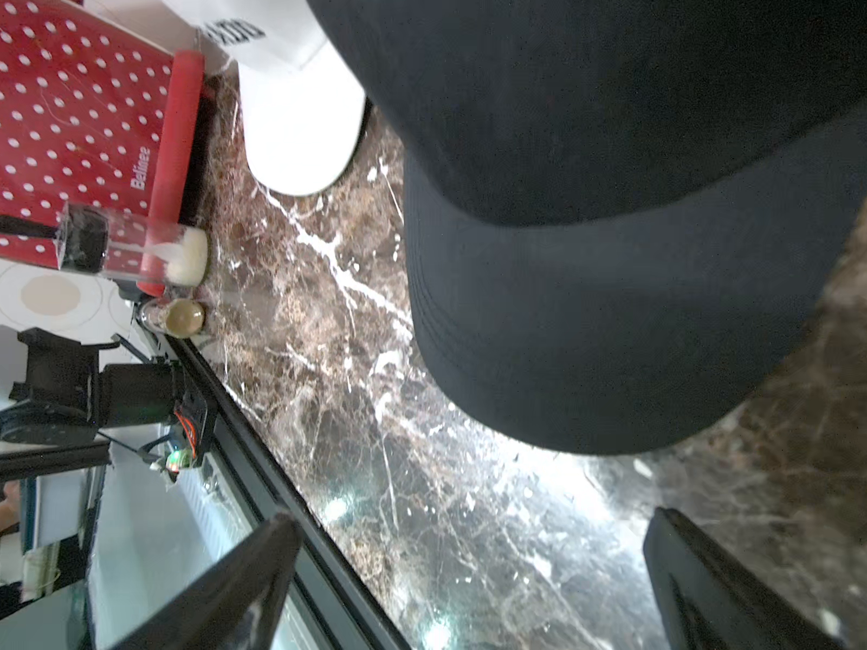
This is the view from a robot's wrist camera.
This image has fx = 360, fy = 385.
<question>If this image were a map with north pointing up, which of the white cap @ (301,91) or the small bottle @ (175,317) would lie further north? Format: JSON</question>
<answer>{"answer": "the white cap"}</answer>
<question>Suppose the planner mirrors the frame horizontally. Which side, right or left, holds the small bottle @ (175,317)? Format: JSON</question>
<answer>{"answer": "right"}</answer>
<question>Suppose the gripper picks items starting from the bottom of the frame and working up. Which of the small bottle @ (175,317) or the white cap @ (301,91) does it pick second? Format: JSON</question>
<answer>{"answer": "the white cap"}</answer>
